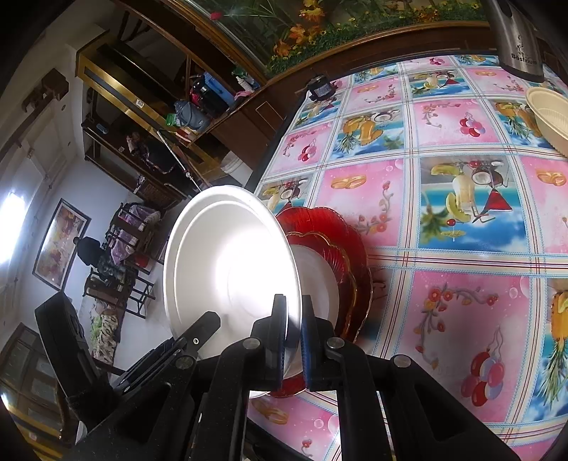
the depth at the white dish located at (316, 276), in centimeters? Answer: 16.6 cm
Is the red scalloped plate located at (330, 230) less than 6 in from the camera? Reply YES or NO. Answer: NO
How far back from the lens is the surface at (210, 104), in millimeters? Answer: 1360 mm
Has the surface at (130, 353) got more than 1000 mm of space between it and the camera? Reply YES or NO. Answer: YES
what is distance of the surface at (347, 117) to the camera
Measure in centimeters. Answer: 36.6 cm
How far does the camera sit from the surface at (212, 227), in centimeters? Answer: 18.1 cm
